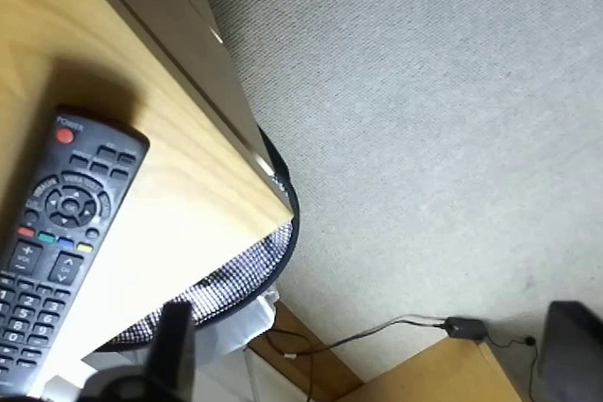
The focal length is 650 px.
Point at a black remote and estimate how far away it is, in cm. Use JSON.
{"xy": [93, 150], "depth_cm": 31.6}
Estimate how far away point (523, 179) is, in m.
1.367
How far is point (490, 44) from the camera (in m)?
1.155
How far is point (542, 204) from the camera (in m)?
1.419
